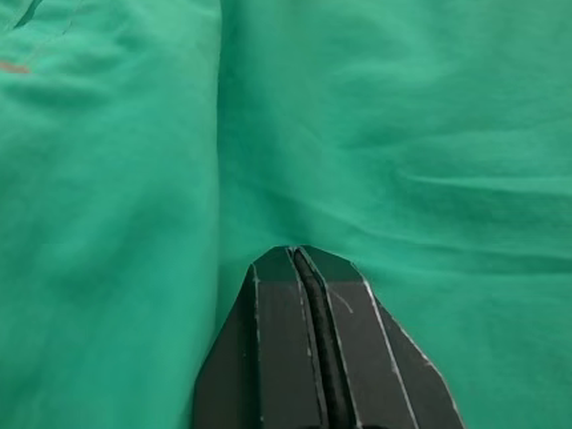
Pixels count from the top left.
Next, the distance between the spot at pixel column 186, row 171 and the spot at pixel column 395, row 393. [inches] 2 in.
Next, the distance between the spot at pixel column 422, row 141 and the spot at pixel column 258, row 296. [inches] 2 in.
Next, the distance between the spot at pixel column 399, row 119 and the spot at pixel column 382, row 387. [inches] 3 in.
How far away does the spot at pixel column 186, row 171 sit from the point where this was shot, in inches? 3 in.
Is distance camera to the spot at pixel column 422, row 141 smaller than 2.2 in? No.
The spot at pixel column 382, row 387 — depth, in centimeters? 6 cm.
